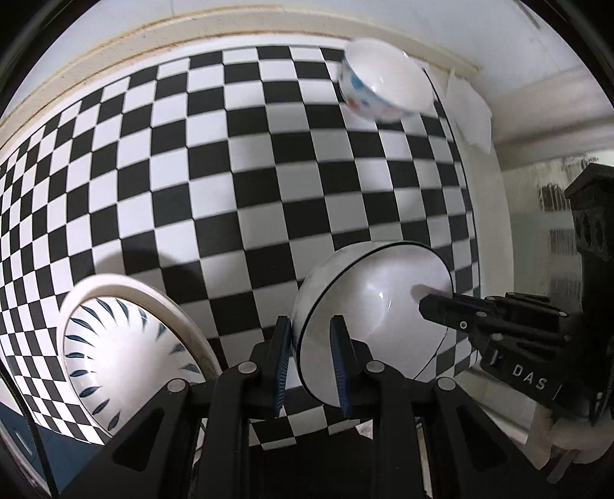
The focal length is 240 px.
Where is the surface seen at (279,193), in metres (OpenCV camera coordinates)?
(-0.031, -0.073, 0.249)

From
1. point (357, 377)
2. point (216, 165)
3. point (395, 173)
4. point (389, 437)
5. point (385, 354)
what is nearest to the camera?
point (389, 437)

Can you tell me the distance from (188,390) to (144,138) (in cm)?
28.4

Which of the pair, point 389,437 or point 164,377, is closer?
point 389,437

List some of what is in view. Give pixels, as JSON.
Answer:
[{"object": "cream back ledge", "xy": [115, 42]}]

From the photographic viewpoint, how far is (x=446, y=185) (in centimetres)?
31.1

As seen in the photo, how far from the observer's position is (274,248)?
24.9cm

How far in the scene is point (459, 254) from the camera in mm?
316

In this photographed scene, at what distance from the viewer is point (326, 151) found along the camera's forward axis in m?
0.262

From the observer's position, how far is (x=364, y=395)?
0.067 metres

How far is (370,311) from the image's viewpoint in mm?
177

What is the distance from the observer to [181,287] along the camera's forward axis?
0.223 metres

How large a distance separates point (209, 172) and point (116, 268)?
15.5 cm

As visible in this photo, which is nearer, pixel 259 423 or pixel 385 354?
pixel 385 354

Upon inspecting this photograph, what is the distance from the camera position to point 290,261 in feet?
0.832

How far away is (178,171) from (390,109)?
25.3 cm

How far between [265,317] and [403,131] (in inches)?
12.55

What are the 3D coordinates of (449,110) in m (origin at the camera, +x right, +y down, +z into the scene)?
(0.268, -0.280, 0.312)
